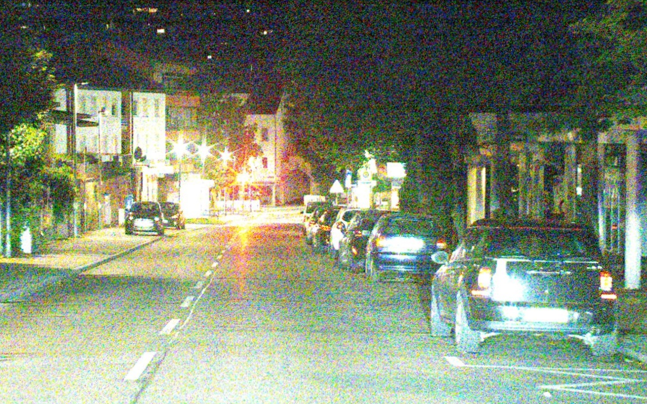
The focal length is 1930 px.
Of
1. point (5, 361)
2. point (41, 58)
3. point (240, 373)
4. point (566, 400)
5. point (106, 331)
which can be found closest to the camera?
point (566, 400)

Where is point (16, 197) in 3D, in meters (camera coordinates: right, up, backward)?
(-8.05, 0.11, -50.18)

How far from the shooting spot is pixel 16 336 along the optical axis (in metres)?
23.0

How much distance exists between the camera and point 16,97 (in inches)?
1467

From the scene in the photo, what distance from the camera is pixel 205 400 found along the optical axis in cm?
1504

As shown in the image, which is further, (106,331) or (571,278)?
(106,331)

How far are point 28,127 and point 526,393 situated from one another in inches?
1075

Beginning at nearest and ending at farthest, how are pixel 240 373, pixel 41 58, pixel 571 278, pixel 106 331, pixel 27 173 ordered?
pixel 240 373 < pixel 571 278 < pixel 106 331 < pixel 41 58 < pixel 27 173

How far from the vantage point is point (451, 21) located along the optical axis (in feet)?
119

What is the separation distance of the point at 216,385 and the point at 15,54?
2289cm

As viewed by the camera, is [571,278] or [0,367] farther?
[571,278]

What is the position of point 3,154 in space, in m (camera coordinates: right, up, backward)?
(-7.32, 1.09, -43.91)

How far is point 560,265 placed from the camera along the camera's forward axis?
20081mm

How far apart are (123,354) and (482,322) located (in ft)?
12.4

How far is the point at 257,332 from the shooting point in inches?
925

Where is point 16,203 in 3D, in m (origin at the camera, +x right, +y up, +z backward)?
(-7.85, -0.05, -48.99)

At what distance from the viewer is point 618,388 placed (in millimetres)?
17169

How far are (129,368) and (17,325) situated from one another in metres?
7.72

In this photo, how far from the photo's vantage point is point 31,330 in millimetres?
24004

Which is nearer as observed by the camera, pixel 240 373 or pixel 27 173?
pixel 240 373

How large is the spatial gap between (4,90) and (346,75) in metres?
20.6

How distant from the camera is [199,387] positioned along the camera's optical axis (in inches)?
635

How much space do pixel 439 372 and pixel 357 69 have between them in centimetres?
3916
